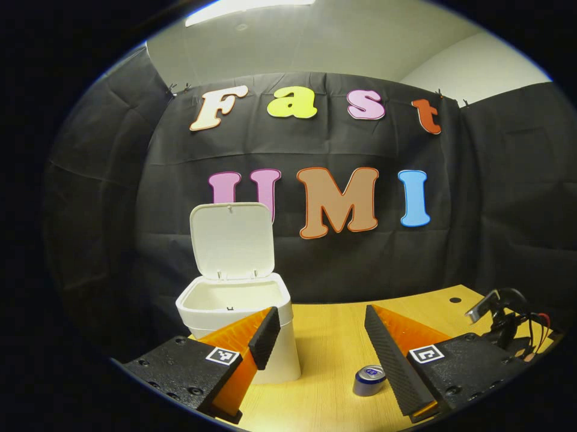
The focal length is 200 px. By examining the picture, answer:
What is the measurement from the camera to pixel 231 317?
0.778 feet

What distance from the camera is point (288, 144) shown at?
72.9cm

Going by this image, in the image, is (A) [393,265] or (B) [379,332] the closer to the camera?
(B) [379,332]

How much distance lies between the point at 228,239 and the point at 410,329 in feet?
1.268

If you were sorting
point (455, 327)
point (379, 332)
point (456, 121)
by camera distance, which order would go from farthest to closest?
point (456, 121), point (455, 327), point (379, 332)

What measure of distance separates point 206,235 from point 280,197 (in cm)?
39.2

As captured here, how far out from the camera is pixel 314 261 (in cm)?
74.0

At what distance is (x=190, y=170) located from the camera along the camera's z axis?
2.482ft

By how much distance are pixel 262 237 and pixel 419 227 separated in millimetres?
661

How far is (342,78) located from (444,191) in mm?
814

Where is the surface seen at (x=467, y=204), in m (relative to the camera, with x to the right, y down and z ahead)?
(0.823, -0.064, 0.593)

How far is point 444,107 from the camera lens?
23.20 inches

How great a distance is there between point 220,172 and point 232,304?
58.3 cm

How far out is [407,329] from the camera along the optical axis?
0.264 ft

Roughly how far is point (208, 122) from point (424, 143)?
102.1 cm

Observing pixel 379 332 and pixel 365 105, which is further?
pixel 365 105

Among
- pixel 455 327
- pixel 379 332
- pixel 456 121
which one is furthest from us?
pixel 456 121

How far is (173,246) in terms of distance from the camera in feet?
2.449

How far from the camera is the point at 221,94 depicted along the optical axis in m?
0.752

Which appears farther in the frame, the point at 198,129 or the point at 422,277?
the point at 198,129

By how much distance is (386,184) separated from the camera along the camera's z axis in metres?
0.689

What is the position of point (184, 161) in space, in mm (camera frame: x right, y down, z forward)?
(-496, -279, 757)

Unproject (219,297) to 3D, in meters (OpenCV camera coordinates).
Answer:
(-0.173, 0.217, 0.395)
